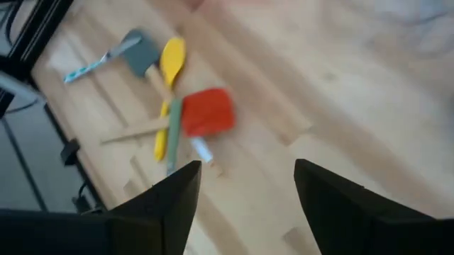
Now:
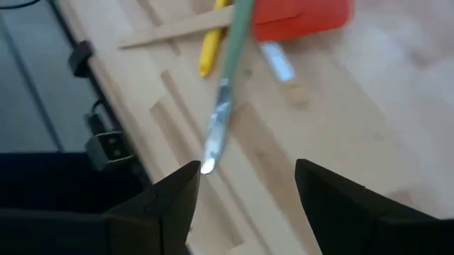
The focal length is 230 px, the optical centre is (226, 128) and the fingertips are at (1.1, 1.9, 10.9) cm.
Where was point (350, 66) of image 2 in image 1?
[247, 148]
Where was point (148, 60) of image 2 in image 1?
[121, 151]
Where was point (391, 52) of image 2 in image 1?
[269, 137]
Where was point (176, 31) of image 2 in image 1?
[137, 130]
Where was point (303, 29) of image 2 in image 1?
[212, 128]
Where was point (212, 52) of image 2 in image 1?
[162, 143]
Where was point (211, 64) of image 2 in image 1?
[163, 151]
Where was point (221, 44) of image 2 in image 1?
[167, 138]
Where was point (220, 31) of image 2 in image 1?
[166, 130]
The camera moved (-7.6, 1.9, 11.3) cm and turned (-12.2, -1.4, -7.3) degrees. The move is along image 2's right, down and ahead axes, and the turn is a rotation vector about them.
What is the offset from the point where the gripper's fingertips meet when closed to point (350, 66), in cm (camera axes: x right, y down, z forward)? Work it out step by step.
Match in image 1: (247, 148)
Lens distortion: small
Corrected for the turn = (247, 148) rotated by (12.2, 1.4, 7.3) degrees = (253, 102)
Disparity in x = 253 - 350 = -97 px
Pixels from centre = 253 - 226 = 27 px
Depth = (focal length · move right - pixels from centre · move ahead) / disparity = (230 · (-7.6) - 27 · 11.3) / (-97) = (-1748 - 305.1) / (-97) = -2053.1 / (-97) = 21.2 cm
Right of the camera = (x - centre x) · depth / focal length = (350 - 226) · 21.2 / 230 = 11.4 cm
Down from the camera = (y - centre y) · depth / focal length = (66 - 128) · 21.2 / 230 = -5.7 cm
From the fingertips = (right, down, depth) - fingertips = (11.4, -5.7, 21.2) - (1.1, 1.9, 10.9) = (10.3, -7.6, 10.3) cm
Is that point where the fingertips would close? no
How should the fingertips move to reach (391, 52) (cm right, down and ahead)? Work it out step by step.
Match in image 1: (269, 137)
Lens distortion: small
Corrected for the turn = (269, 137) rotated by (12.2, 1.4, 7.3) degrees = (277, 94)
Disparity in x = 277 - 391 = -114 px
Pixels from centre = 277 - 226 = 51 px
Depth = (focal length · move right - pixels from centre · move ahead) / disparity = (230 · (-7.6) - 51 · 11.3) / (-114) = (-1748 - 576.3) / (-114) = -2324.3 / (-114) = 20.4 cm
Right of the camera ≈ 14.8 cm
Down from the camera ≈ -6.8 cm
From the fingertips = (right, down, depth) - fingertips = (14.8, -6.8, 20.4) - (1.1, 1.9, 10.9) = (13.7, -8.7, 9.5) cm
Is that point where the fingertips would close? no
